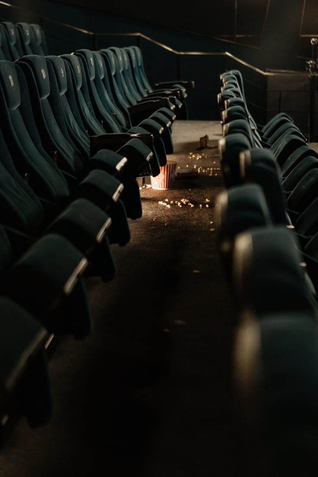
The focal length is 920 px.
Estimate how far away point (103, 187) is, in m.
3.870
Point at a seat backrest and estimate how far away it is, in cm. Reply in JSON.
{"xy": [50, 113], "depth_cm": 471.3}
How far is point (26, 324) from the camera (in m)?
2.785
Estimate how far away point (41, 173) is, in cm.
428.1
